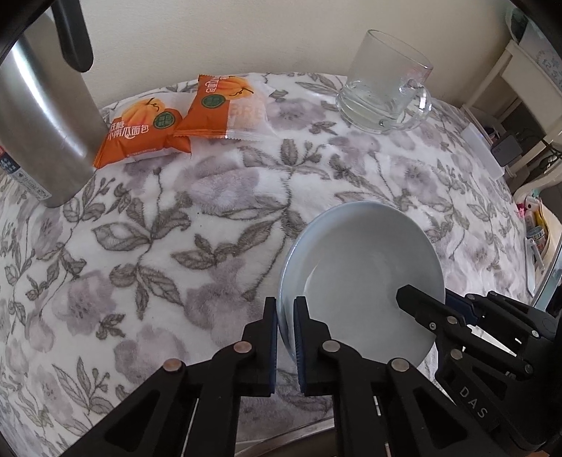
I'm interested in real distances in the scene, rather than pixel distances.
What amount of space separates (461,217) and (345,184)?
169 millimetres

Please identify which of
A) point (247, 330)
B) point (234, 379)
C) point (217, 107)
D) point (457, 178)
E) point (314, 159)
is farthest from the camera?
point (457, 178)

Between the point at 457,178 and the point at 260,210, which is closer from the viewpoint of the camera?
the point at 260,210

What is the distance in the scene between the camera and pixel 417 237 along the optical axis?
13.4 cm

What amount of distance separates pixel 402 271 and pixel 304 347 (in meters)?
0.102

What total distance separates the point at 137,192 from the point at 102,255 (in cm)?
6.4

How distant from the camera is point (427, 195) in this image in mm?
214

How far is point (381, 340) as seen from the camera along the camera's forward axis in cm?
12.7

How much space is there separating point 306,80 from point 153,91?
0.686ft

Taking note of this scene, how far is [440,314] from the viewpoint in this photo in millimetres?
103

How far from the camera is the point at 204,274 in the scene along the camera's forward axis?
156mm

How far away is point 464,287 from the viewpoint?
17.9cm

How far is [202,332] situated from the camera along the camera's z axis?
14.0 centimetres

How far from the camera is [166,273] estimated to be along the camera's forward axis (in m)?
0.150

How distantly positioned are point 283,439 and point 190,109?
0.808ft

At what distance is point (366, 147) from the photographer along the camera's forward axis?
22.4 centimetres

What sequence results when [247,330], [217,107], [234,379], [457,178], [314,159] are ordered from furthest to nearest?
[457,178] → [314,159] → [217,107] → [247,330] → [234,379]

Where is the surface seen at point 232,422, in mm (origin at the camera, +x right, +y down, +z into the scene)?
(-13, 52, 43)

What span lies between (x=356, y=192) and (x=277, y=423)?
204mm

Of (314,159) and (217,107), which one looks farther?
(314,159)

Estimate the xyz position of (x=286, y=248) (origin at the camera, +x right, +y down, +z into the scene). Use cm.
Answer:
(0.4, 1.5, 17.2)

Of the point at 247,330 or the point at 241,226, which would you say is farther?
the point at 241,226

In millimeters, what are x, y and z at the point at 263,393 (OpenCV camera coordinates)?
(-6, 56, 61)
